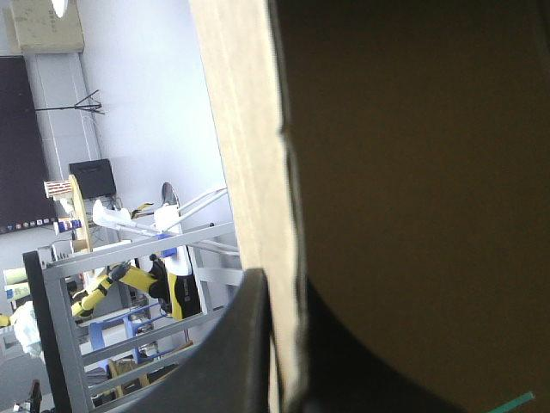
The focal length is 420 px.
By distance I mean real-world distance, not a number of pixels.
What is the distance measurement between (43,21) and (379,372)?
5.064 meters

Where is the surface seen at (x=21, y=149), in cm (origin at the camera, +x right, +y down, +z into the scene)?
(-250.3, -35.8, 429.1)

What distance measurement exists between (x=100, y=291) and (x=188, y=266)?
125.7 cm

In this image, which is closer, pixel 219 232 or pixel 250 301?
pixel 250 301

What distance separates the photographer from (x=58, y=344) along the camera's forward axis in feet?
4.800

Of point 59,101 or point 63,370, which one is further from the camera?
point 59,101

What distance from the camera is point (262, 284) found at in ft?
0.338

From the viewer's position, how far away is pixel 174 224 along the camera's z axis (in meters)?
2.122

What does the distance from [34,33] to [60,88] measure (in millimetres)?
560

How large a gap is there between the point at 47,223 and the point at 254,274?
488.7cm

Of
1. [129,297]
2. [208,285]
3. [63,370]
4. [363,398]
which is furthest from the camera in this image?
[129,297]

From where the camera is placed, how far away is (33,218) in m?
4.316

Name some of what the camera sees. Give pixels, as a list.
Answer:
- box (249,129)

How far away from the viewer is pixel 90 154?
4636 mm

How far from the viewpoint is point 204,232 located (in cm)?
178.8

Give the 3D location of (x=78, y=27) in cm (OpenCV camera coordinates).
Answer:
(-199.4, -163.4, 443.8)

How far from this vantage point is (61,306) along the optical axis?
1479 millimetres

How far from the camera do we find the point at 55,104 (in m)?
4.488
